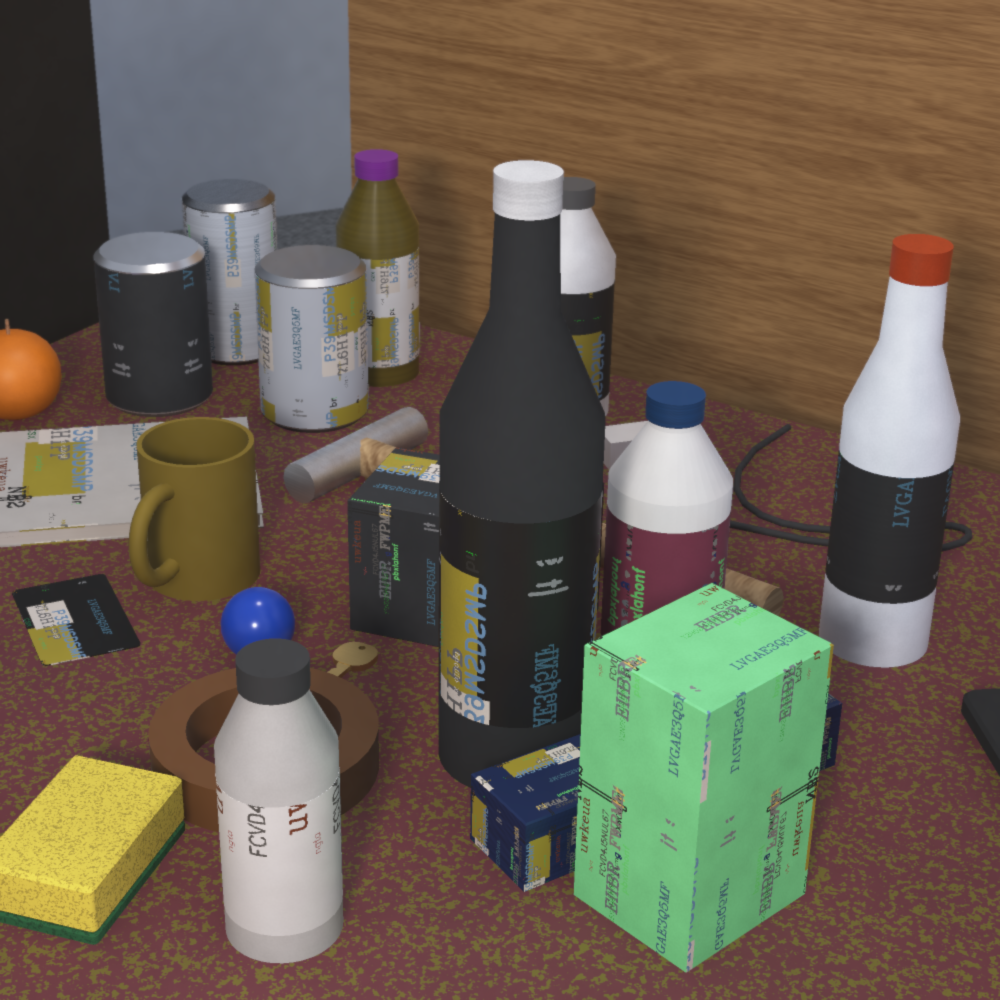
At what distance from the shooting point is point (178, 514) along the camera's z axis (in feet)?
3.432

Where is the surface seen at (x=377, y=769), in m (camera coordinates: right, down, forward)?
(-0.060, 0.132, 0.924)

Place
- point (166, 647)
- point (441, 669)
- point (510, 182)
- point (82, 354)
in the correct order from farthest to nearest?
1. point (82, 354)
2. point (166, 647)
3. point (441, 669)
4. point (510, 182)

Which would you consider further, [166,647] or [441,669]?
[166,647]

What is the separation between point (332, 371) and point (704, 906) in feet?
1.838

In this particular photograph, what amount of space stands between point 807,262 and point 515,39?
30.6 centimetres

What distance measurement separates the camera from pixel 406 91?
5.329 ft

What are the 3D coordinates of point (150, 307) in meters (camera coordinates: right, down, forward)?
(-0.232, -0.128, 1.248)

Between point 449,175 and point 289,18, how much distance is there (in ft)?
9.318

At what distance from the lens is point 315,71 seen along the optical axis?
4399mm

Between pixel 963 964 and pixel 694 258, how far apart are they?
82.7cm

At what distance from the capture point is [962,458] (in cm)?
147.4

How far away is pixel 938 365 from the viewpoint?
3.140 feet

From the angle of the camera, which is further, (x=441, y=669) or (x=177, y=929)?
(x=441, y=669)

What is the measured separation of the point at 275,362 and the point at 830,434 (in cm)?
37.9

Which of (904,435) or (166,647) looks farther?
(166,647)

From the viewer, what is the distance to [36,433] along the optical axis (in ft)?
4.064

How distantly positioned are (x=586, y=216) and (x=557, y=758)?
47.7cm

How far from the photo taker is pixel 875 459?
0.969 metres

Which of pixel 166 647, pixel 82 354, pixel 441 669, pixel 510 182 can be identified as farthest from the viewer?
pixel 82 354

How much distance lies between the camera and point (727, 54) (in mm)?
1449

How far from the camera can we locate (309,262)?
4.096 ft

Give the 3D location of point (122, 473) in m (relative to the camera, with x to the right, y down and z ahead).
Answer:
(-0.238, -0.017, 1.189)
